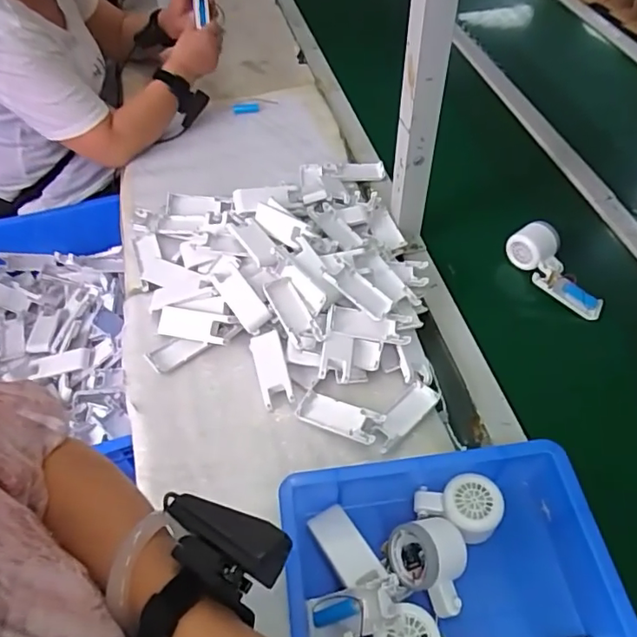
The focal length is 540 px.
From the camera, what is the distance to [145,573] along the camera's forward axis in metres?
0.302

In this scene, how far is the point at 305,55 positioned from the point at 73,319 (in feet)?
2.581

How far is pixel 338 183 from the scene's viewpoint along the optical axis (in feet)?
2.933

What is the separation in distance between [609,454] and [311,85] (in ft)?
2.808

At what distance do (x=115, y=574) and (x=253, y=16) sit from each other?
132.9 cm

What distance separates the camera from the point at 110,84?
4.038 feet

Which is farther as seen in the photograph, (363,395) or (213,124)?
(213,124)

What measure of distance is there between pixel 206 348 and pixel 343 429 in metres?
0.211

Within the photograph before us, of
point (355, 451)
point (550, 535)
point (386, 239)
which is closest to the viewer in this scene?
point (550, 535)

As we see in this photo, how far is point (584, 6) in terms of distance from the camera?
1383 mm

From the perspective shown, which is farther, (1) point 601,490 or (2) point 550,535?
(1) point 601,490

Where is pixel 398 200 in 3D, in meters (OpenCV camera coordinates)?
(0.119, -0.175, 0.801)

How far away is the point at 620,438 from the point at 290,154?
69.3cm

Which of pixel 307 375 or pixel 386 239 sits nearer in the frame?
pixel 307 375

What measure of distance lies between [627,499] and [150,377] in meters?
0.653

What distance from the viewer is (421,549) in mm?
497

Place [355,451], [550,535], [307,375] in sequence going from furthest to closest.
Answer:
1. [307,375]
2. [355,451]
3. [550,535]

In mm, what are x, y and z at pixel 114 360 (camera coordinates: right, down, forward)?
(-322, 66, 850)

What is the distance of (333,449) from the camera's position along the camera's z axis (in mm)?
626

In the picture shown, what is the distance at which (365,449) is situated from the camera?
0.618m

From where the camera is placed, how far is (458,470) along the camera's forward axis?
537 mm

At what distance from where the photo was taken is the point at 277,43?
1261mm

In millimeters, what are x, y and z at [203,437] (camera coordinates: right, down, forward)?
(-137, 142, 642)
